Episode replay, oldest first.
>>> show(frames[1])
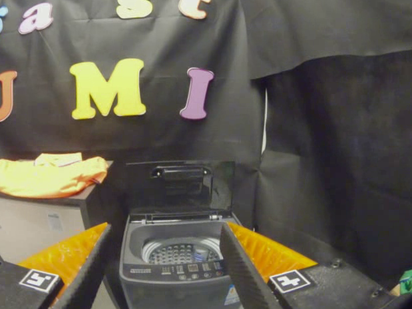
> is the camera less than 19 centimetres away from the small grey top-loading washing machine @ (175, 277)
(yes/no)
No
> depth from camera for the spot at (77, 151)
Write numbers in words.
Ninety-two centimetres
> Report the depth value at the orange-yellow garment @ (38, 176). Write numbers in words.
Forty-one centimetres
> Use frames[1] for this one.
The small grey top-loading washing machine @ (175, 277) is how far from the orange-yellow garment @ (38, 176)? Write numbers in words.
Forty-five centimetres
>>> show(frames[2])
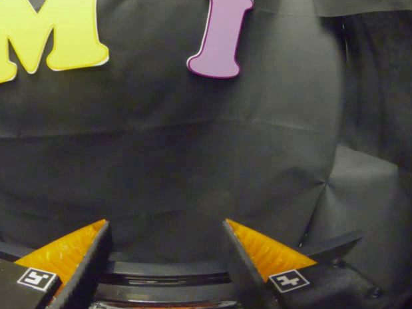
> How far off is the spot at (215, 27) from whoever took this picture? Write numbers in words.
Forty-three centimetres
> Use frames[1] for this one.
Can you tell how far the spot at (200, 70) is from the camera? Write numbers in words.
One hundred one centimetres
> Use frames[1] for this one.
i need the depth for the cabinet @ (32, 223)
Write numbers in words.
Thirty-four centimetres
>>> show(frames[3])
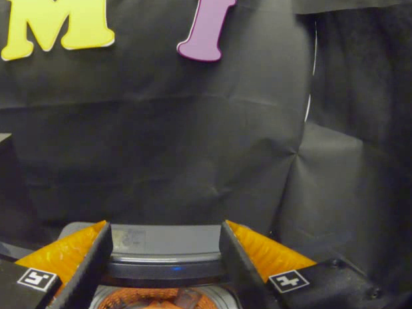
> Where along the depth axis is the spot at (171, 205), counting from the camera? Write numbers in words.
Eighty-six centimetres
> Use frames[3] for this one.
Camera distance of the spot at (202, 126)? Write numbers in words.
Seventy-one centimetres
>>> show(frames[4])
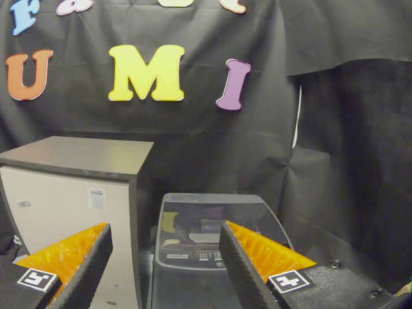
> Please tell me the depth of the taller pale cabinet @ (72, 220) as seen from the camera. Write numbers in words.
Forty centimetres
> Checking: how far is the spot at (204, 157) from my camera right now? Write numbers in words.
One hundred fifteen centimetres
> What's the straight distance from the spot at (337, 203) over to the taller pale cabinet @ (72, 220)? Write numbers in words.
One hundred two centimetres
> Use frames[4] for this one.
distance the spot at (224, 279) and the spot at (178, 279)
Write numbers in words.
Twelve centimetres
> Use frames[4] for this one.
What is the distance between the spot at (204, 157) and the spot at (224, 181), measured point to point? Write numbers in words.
Twenty-one centimetres
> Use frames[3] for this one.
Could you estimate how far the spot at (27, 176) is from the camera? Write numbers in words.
Fifty-nine centimetres
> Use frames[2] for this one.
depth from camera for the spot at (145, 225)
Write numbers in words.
Sixty-nine centimetres
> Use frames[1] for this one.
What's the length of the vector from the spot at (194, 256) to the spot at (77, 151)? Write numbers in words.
Seventy-seven centimetres
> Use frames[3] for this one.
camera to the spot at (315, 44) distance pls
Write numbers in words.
Fifty-five centimetres
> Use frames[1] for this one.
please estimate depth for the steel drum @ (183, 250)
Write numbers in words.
Seventy-two centimetres
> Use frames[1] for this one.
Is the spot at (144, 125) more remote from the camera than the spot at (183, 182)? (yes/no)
Yes
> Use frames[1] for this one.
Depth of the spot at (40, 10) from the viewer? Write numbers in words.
Sixty-one centimetres
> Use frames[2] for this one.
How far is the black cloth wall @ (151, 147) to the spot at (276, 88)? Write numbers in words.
Thirty-eight centimetres
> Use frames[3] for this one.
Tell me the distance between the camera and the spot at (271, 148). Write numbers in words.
Sixty-nine centimetres
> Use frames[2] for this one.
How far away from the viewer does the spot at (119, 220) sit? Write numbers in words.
Sixty-four centimetres
